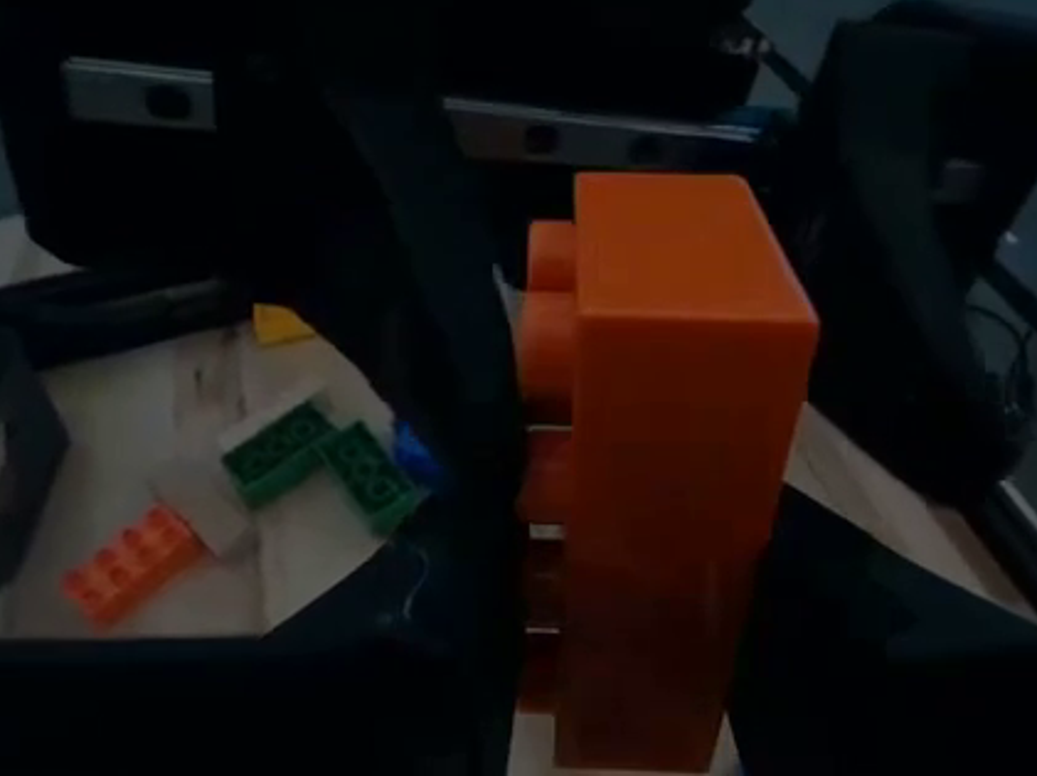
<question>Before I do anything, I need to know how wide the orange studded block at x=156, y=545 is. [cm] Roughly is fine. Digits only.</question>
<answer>3</answer>
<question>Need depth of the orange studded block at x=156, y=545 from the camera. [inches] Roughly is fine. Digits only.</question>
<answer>17</answer>
